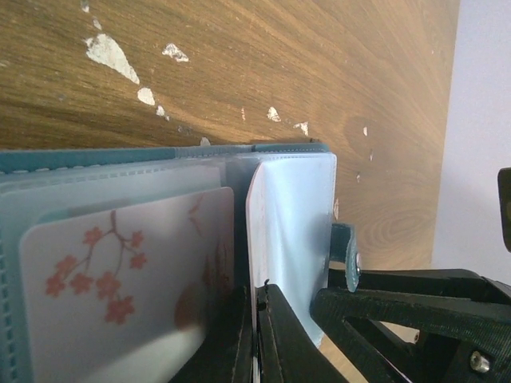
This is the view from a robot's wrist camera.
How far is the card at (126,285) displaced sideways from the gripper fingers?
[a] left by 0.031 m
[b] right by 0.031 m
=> a
